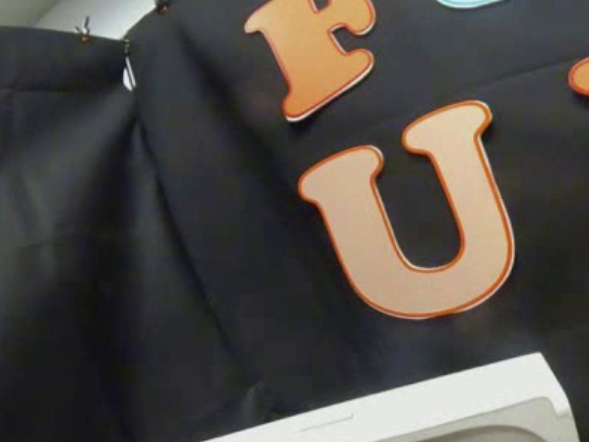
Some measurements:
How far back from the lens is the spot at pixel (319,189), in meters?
0.768 meters from the camera.
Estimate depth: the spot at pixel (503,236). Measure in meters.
Around 0.595 meters.
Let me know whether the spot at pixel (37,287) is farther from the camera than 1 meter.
No
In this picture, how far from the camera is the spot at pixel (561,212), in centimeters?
54.9 centimeters, roughly.
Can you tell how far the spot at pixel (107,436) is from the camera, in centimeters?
Estimated at 56.4 centimeters.
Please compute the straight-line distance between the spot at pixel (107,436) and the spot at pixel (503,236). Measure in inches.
It's about 24.6 inches.
